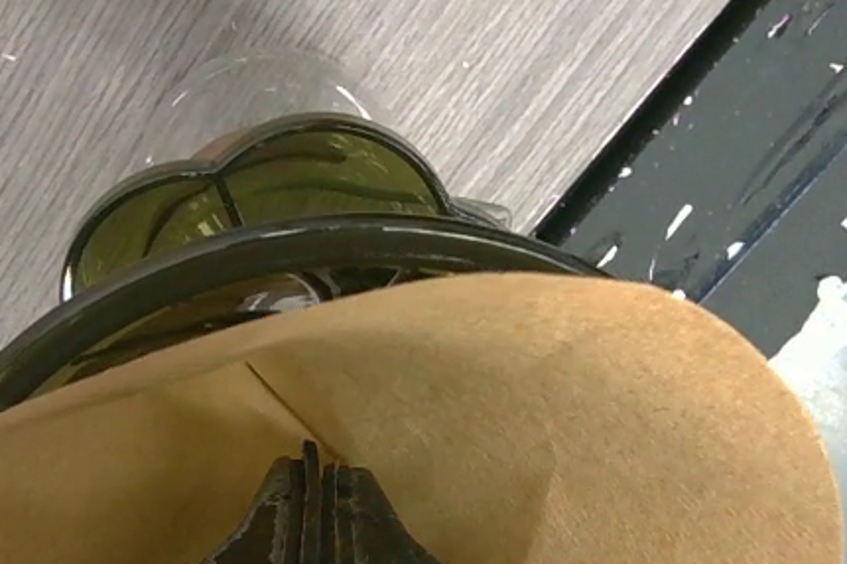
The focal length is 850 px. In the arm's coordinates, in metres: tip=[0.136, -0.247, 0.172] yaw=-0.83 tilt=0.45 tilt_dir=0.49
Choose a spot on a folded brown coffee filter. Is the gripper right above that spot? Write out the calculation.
Folded brown coffee filter: at (570, 426)
Spot straight below the gripper: (273, 224)
Error right in the picture ≈ 0.030 m
Error up in the picture ≈ 0.025 m, ignoring height (the point only appears below the landing spot because of the viewpoint)
Picture right, in the arm's axes = (cos(yaw), sin(yaw)) = (cos(-0.83), sin(-0.83)) = (0.675, -0.738)
Picture up, in the arm's axes = (-sin(yaw), cos(yaw)) = (0.738, 0.675)
Move = error right × picture right + error up × picture up = 0.030 × (0.675, -0.738) + 0.025 × (0.738, 0.675) = (0.039, -0.005) m
New position = tip + move = (0.136, -0.247) + (0.039, -0.005) = (0.175, -0.252) m
Distance to move = √(0.039² + (-0.005)²) = 0.039 m
Lined up (within 0.02 m)? 0.039 ≥ 0.02, so no
